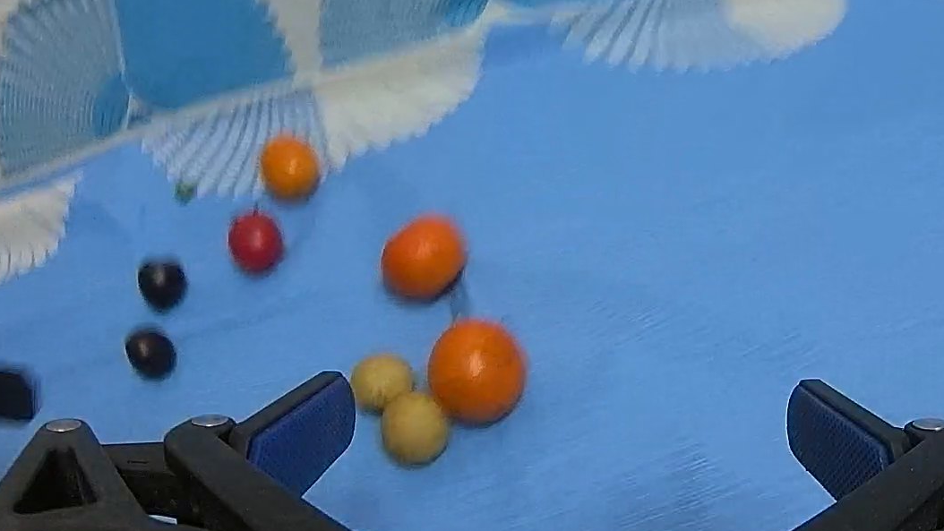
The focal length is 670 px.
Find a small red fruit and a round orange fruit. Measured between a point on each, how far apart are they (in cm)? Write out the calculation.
Small red fruit: pixel (257, 245), depth ≈ 31.3 cm
Round orange fruit: pixel (476, 359), depth ≈ 23.3 cm
Difference across the image ≈ 13.0 cm
Depth difference = 31.3 - 23.3 = 8.0 cm
Straight-line distance = √(difference across the image² + depth difference²) = √(13.0² + 8.0²) = 15.3 cm
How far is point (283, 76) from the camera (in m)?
0.467
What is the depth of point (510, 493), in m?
0.219
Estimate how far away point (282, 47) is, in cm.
45.8
